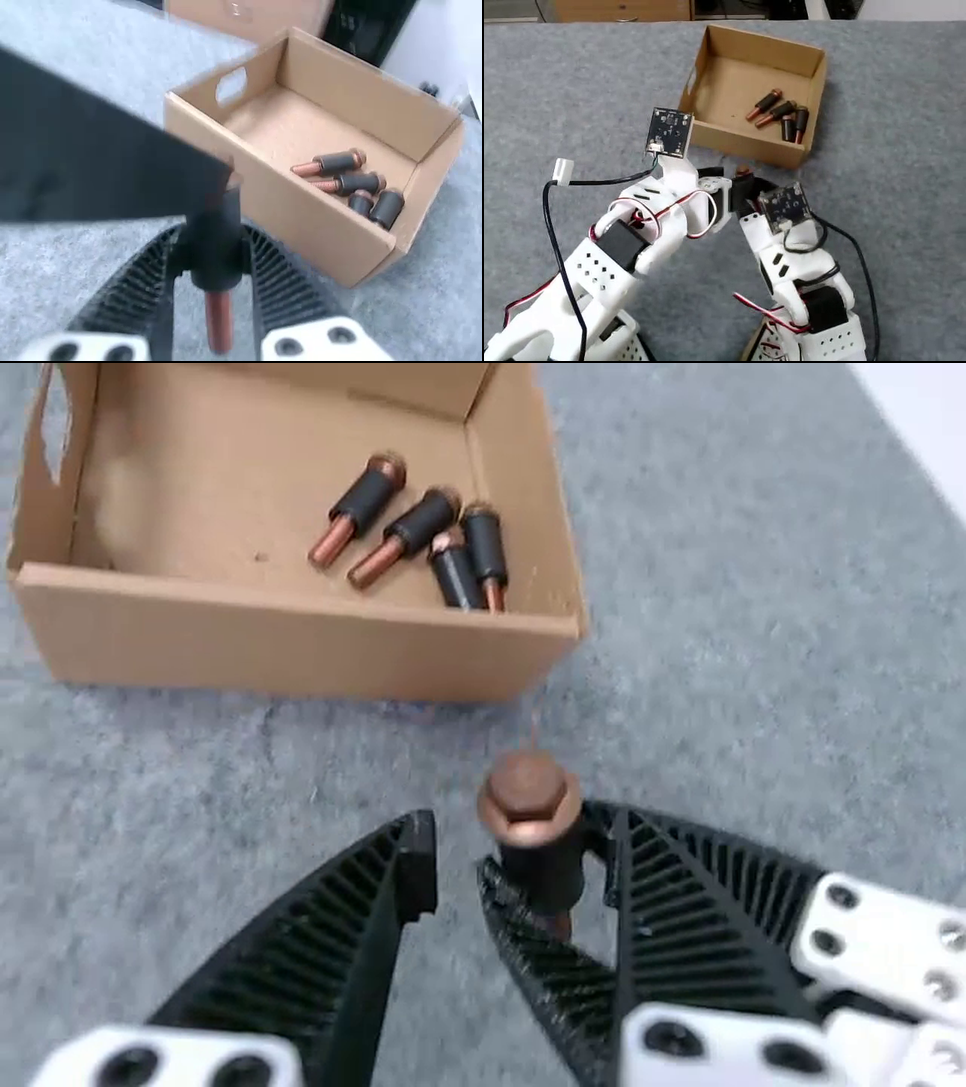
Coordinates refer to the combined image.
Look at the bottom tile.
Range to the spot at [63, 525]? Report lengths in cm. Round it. 28cm
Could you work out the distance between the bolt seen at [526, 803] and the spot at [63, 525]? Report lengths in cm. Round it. 25cm
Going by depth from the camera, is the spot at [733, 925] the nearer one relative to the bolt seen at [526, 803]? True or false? true
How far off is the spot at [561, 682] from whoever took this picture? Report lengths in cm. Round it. 33cm
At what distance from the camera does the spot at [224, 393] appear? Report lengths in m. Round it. 0.34m
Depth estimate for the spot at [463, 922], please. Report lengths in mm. 261mm
